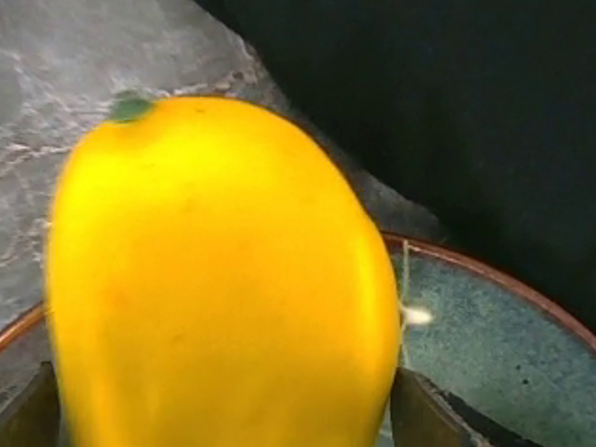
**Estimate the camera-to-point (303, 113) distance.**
roughly 18.3 centimeters

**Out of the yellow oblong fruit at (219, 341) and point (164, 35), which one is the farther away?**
point (164, 35)

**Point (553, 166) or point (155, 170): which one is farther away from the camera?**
point (553, 166)

